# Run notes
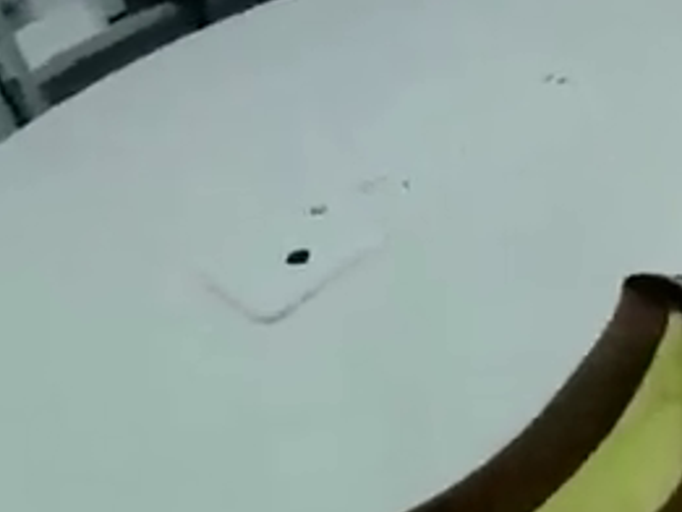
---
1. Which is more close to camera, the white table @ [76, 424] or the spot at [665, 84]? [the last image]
white table @ [76, 424]
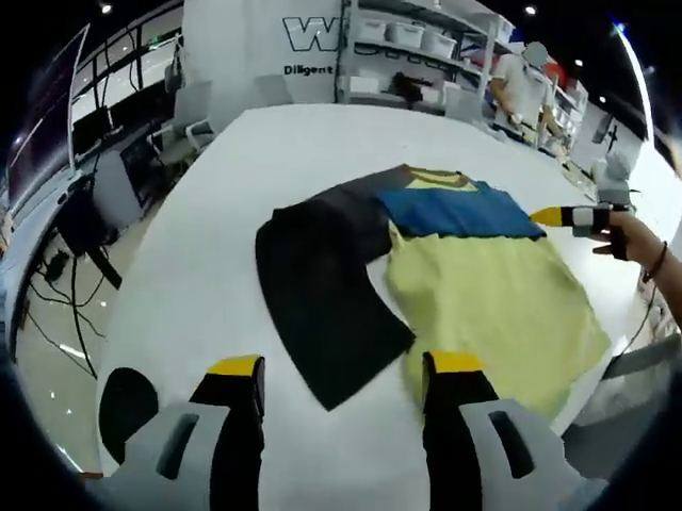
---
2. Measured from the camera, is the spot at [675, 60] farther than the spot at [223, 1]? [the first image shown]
no
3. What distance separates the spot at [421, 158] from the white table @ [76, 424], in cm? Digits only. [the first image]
20.9
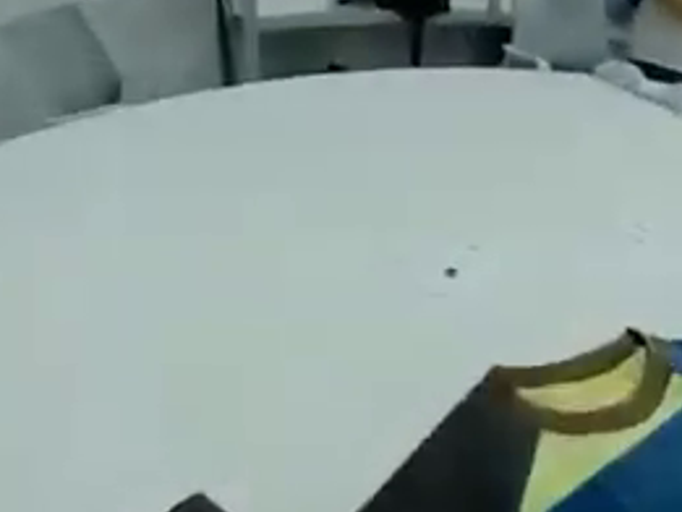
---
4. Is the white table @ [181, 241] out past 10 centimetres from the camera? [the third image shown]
yes
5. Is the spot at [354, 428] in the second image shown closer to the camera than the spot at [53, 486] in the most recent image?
no
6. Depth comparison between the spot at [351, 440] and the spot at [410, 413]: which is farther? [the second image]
spot at [410, 413]
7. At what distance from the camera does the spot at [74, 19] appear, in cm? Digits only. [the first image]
154.6
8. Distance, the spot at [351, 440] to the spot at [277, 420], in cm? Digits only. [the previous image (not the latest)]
8.0
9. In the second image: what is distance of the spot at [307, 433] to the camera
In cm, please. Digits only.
17.6
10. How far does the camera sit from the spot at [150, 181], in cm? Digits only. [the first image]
35.2
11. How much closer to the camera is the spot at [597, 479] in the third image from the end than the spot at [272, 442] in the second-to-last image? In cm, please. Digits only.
3.4
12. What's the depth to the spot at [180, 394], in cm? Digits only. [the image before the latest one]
17.2
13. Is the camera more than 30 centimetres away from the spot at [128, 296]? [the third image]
no
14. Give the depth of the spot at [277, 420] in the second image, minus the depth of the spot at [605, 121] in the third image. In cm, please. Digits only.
-23.7
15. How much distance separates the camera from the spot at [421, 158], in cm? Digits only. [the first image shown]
28.9
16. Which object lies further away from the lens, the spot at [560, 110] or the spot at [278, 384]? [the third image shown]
spot at [560, 110]
